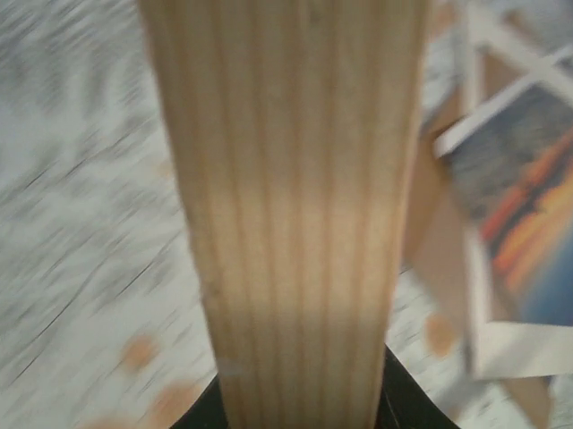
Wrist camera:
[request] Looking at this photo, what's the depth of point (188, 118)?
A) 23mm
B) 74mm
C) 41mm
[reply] C)
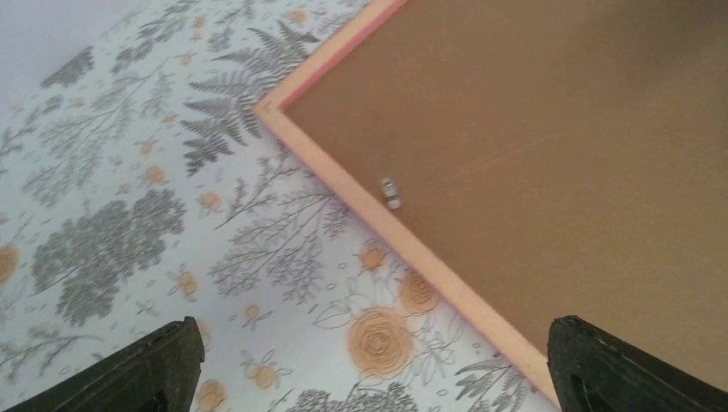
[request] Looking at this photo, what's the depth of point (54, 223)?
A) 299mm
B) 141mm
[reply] A)
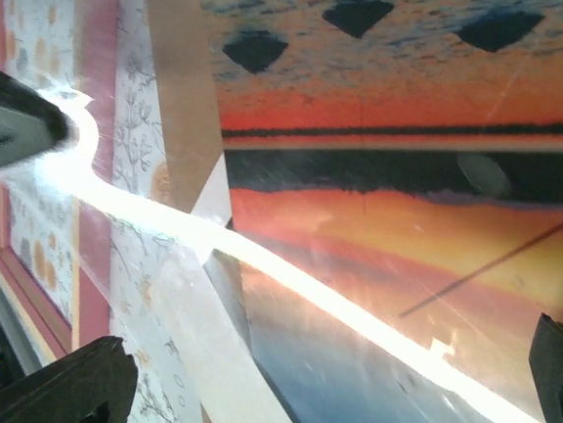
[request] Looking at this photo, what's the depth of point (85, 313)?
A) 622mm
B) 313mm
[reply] B)
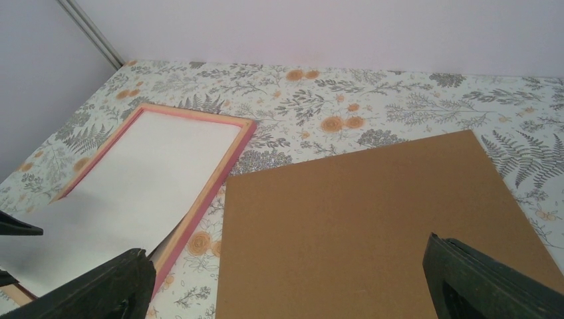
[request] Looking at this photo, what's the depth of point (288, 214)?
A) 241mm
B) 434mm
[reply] B)
